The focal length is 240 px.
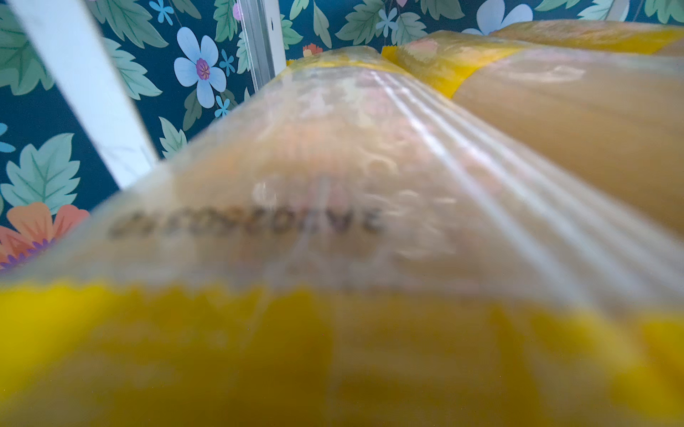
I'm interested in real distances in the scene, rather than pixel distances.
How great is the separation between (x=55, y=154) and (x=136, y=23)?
0.153 meters

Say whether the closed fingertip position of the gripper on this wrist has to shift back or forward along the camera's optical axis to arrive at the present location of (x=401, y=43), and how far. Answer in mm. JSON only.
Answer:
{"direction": "forward", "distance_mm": 265}

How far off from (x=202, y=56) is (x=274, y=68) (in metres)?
0.129

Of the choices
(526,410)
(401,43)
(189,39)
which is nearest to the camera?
(526,410)

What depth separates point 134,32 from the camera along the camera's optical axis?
25.3 cm

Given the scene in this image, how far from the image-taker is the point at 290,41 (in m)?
0.407

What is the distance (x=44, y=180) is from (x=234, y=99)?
0.858ft

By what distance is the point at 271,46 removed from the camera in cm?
41.0

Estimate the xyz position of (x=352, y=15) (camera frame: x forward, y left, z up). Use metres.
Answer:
(0.359, -0.037, 0.283)

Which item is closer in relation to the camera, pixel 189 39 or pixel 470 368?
pixel 470 368

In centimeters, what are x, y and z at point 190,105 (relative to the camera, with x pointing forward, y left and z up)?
(32.7, 18.9, 14.1)

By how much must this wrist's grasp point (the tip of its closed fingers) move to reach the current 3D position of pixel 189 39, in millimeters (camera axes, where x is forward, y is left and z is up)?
(219, 181, 267)

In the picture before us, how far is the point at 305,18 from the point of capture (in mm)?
382

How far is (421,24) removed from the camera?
1.121 feet

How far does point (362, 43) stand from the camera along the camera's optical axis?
14.78 inches

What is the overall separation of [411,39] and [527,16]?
0.140m

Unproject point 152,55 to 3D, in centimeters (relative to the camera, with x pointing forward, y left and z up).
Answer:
(27.4, 20.1, 17.2)

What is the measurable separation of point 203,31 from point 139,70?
0.118 meters

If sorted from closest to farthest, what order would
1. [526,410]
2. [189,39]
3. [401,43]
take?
[526,410] < [189,39] < [401,43]

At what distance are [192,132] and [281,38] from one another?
218 millimetres

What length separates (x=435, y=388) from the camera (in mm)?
42

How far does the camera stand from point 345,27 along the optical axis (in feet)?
1.216

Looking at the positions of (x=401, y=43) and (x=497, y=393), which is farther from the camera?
(x=401, y=43)

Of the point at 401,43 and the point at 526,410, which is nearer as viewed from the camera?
the point at 526,410

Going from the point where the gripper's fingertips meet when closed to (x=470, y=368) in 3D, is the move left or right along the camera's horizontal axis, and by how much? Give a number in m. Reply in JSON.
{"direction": "right", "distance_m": 0.026}

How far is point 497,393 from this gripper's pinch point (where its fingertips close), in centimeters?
6.5

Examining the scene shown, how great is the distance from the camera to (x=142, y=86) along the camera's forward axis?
0.878 ft
